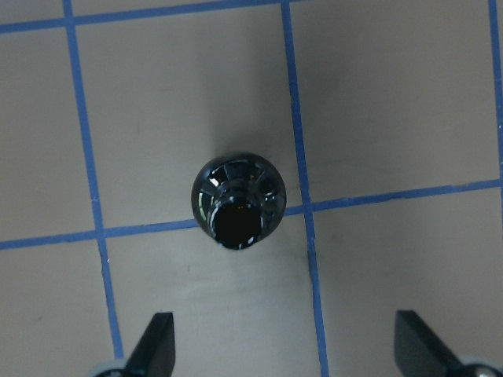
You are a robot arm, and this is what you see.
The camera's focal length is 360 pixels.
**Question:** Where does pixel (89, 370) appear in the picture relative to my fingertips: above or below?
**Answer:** below

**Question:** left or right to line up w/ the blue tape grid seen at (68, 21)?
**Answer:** left

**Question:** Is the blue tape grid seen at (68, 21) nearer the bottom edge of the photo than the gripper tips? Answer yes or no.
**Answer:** no

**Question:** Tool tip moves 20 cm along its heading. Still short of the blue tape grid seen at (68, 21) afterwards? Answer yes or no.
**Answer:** yes

